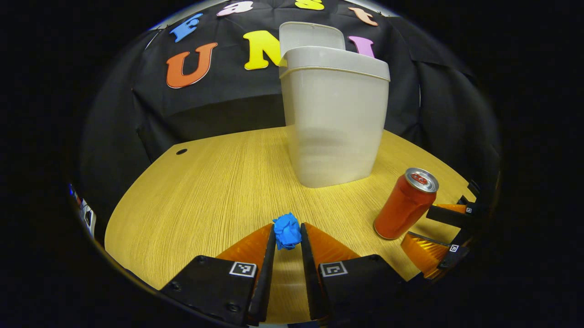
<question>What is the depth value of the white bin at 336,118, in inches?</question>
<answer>Maybe 7 in.</answer>
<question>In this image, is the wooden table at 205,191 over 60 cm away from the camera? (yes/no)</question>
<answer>no</answer>
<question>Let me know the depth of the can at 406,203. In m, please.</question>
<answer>I'd estimate 0.12 m.</answer>
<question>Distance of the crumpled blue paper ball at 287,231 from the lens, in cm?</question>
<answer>About 12 cm.</answer>
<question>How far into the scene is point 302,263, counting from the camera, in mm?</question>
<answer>139 mm from the camera.</answer>
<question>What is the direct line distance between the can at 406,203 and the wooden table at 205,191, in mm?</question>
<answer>Just about 337 mm.</answer>
